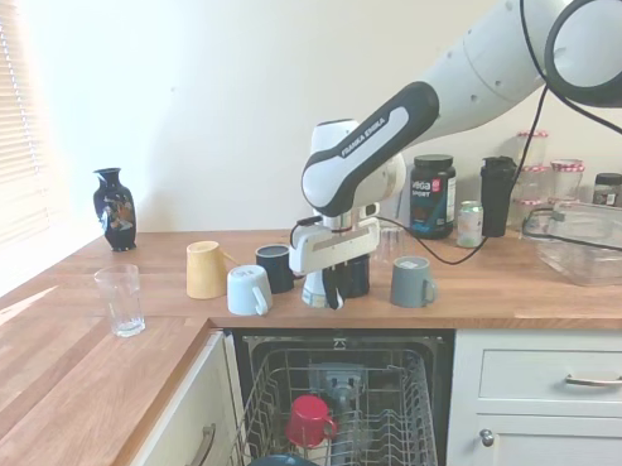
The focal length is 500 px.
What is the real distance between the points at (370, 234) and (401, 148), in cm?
32.2
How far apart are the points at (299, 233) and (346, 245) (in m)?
0.109
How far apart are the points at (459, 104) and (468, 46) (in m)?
0.063
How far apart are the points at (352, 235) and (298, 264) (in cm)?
13.4
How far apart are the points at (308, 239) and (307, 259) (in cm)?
3.7
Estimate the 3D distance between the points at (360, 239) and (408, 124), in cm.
34.7
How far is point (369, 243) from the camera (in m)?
0.976
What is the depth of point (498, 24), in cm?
54.6
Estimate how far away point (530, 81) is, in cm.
56.6
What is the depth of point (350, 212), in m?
0.883
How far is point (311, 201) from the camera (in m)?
0.766
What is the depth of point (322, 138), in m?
0.833
